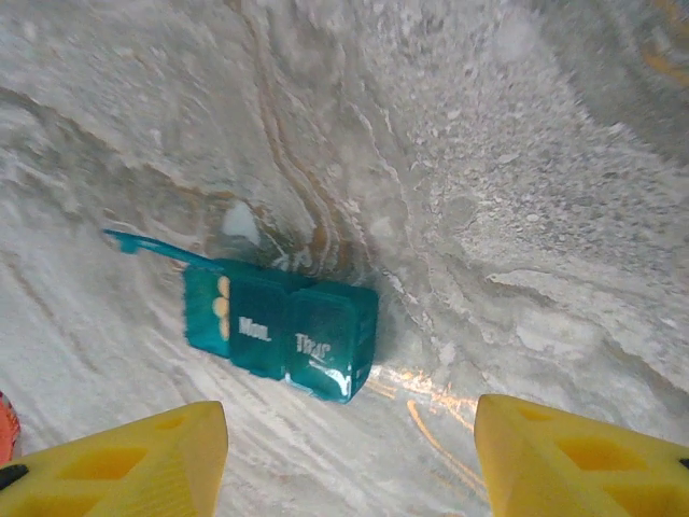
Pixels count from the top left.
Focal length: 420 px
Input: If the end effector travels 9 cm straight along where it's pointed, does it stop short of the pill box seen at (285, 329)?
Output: nope
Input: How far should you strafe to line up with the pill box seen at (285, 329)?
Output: 23 mm to the left
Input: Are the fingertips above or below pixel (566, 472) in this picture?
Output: above
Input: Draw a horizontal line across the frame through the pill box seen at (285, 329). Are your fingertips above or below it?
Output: below
